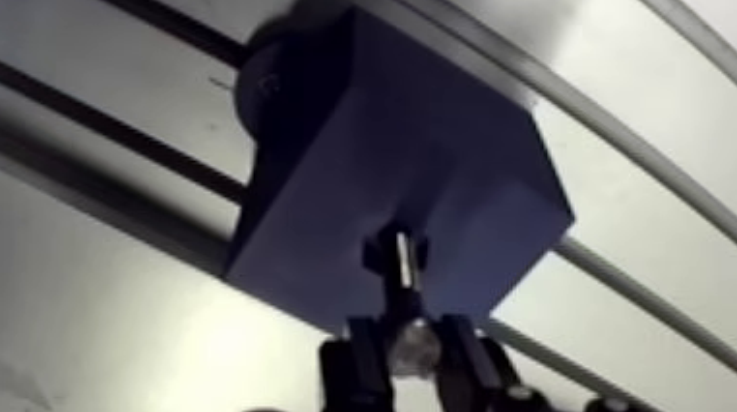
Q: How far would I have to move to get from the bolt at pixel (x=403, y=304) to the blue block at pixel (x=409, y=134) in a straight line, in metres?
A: 0.043
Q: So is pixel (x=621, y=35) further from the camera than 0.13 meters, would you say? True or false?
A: true
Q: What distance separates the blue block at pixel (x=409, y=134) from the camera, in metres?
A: 0.190
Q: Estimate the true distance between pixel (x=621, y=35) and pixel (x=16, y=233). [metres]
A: 0.243
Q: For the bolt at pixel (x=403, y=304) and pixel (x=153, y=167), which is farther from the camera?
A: pixel (x=153, y=167)
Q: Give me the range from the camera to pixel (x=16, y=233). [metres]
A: 0.277
